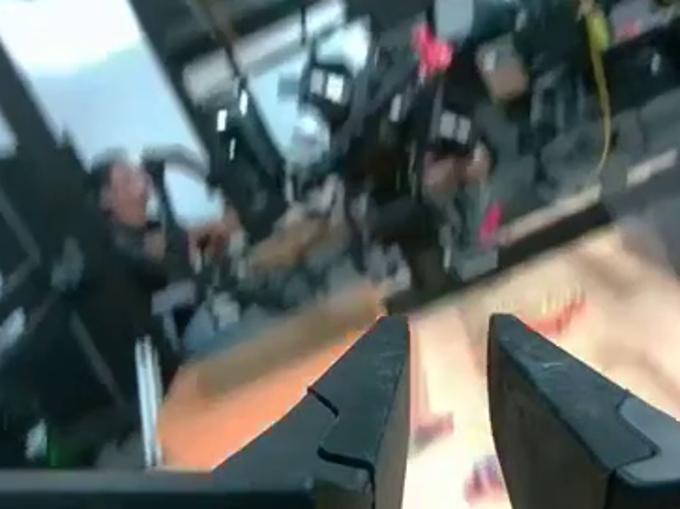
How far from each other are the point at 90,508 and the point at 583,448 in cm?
5.1

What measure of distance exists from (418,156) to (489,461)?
11.97 inches

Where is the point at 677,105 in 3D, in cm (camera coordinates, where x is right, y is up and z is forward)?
(206.9, 91.6, 351.4)

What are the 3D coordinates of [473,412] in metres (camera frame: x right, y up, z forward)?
(0.113, -0.134, 0.508)

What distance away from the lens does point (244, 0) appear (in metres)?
3.013

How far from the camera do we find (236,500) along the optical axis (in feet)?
0.116

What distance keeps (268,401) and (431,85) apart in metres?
0.334

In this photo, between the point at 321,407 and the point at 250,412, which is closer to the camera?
the point at 321,407

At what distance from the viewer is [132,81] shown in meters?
3.041

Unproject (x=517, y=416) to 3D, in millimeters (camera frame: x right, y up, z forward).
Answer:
(26, -23, 86)

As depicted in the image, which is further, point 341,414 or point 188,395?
point 188,395

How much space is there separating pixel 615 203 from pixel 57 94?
9.717 ft

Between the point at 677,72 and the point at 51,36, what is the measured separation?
341.6 cm

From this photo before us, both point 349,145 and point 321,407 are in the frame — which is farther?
point 349,145

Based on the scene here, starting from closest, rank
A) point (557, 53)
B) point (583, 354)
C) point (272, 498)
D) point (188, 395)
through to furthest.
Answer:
point (272, 498) → point (583, 354) → point (188, 395) → point (557, 53)

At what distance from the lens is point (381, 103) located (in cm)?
55.3

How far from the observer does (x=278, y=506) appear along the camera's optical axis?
35 mm

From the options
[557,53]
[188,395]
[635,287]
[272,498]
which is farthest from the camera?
[557,53]

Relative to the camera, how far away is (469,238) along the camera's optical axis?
0.774 m

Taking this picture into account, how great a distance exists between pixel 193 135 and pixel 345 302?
2.522m

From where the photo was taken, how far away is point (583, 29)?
3.310 metres

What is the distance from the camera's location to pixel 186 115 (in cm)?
308.2

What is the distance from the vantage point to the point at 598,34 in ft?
10.956
